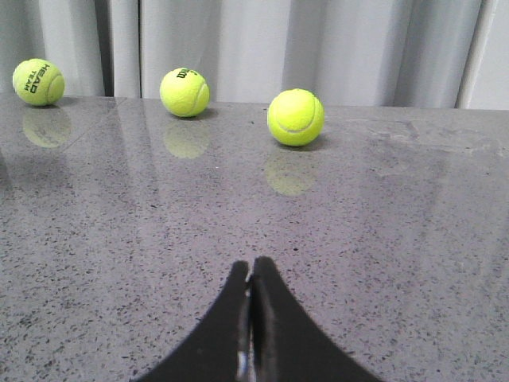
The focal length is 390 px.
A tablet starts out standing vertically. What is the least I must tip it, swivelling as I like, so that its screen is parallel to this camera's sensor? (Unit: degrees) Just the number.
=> 27
